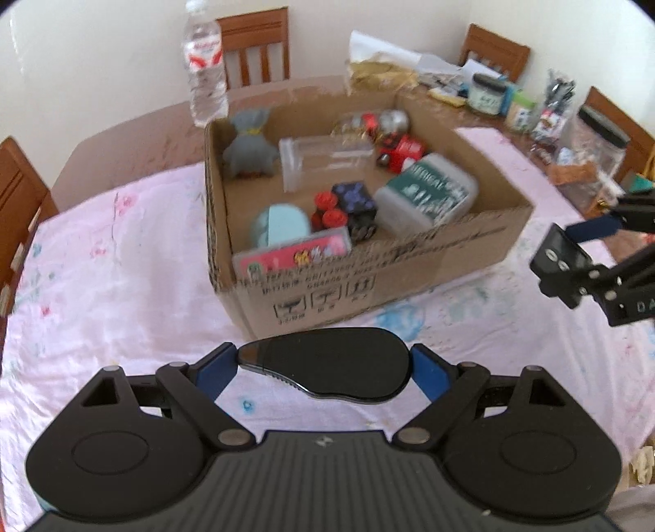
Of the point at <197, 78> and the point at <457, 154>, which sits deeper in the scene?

point at <197, 78>

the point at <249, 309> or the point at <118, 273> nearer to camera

point at <249, 309>

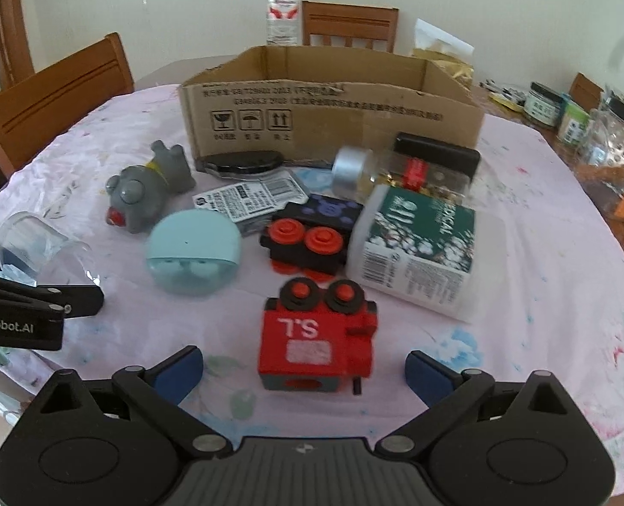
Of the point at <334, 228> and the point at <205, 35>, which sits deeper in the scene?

point at <205, 35>

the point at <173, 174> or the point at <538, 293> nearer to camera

point at <538, 293>

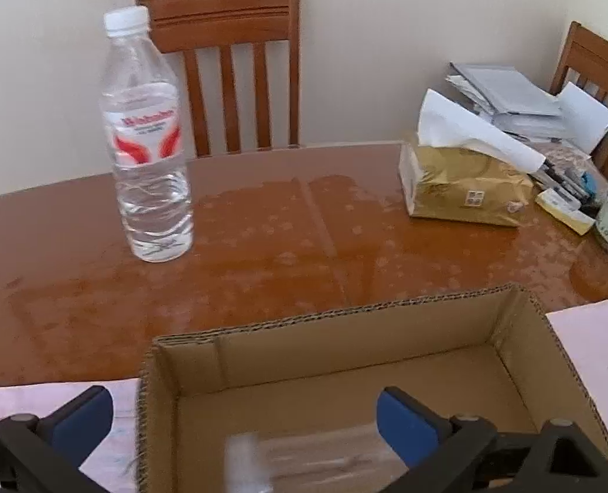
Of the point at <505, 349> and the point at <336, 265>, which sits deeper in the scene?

point at <336, 265>

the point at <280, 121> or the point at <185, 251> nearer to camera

point at <185, 251>

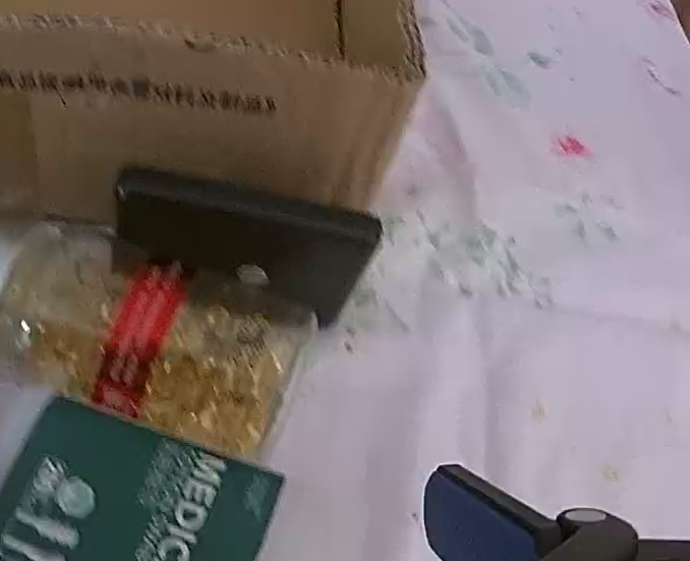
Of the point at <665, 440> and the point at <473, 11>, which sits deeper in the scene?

point at <473, 11>

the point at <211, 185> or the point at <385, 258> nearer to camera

point at <211, 185>

